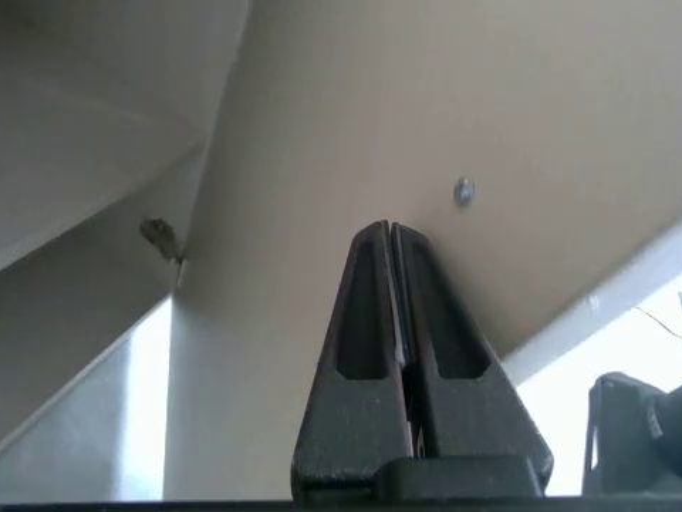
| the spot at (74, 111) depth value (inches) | 17 |
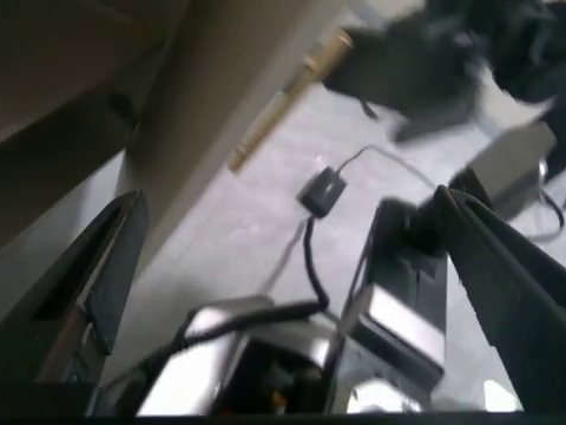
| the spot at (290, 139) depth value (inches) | 51 |
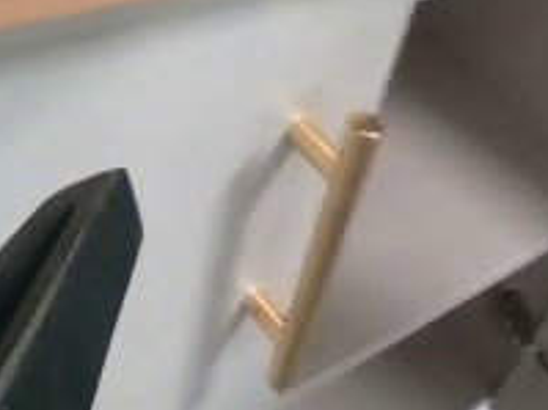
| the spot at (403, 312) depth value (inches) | 24 |
